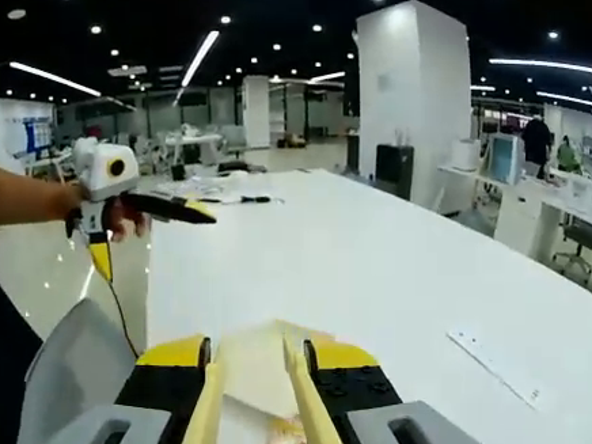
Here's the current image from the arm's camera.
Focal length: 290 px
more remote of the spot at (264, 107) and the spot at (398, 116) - the spot at (264, 107)
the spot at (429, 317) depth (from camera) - 0.58 metres
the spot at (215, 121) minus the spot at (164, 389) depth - 5.79 metres
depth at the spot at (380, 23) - 2.71 metres
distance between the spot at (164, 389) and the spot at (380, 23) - 3.72 metres
